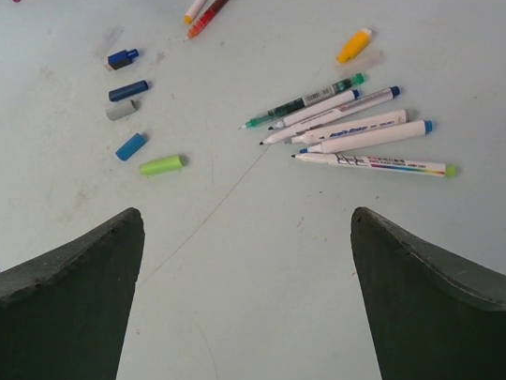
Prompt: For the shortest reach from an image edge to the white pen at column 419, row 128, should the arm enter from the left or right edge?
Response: right

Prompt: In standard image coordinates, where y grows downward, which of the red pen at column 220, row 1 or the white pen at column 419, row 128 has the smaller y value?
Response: the red pen

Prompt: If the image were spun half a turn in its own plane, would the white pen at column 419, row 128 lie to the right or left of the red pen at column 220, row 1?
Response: left

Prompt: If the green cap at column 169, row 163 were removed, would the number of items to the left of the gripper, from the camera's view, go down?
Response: yes

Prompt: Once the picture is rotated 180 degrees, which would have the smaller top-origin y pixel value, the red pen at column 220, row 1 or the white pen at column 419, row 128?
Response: the white pen

